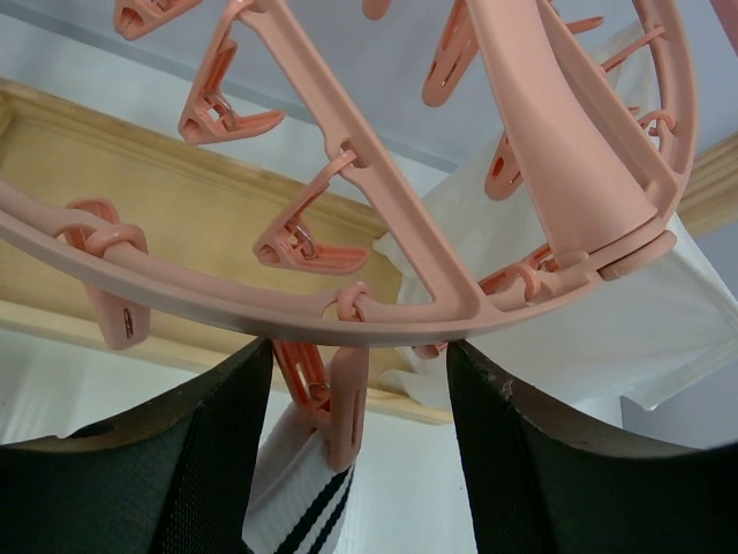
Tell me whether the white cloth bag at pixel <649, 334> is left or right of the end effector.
right
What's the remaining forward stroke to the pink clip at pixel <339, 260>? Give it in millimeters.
20
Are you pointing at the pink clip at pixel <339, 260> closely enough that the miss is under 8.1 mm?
No
